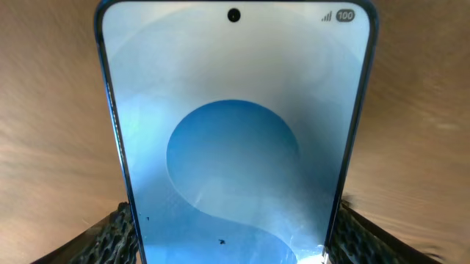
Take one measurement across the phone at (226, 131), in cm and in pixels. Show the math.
Real size ~ 7.4 cm
Endpoints: (115, 132), (355, 131)
Apparent size = sqrt((355 - 115)**2 + (132 - 131)**2) = 240 px
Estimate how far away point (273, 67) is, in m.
0.065
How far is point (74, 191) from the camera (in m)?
0.223
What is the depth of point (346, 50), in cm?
6.3
